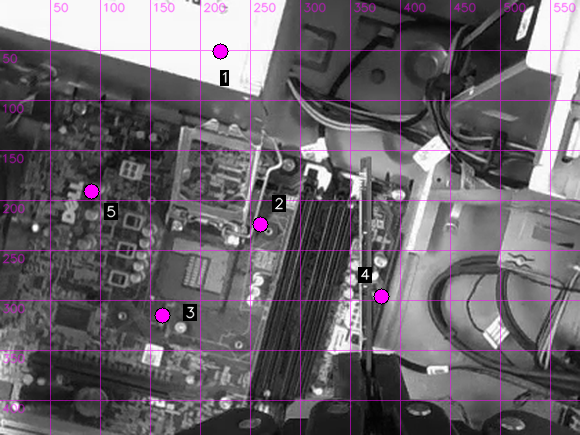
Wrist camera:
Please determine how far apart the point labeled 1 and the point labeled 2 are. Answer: roughly 0.160m
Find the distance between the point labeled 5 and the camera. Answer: roughly 0.344m
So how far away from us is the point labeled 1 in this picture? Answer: roughly 0.200m
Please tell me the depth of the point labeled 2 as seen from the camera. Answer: roughly 0.347m
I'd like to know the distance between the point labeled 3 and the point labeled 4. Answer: roughly 0.141m
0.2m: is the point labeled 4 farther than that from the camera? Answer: yes
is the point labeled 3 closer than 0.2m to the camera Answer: no
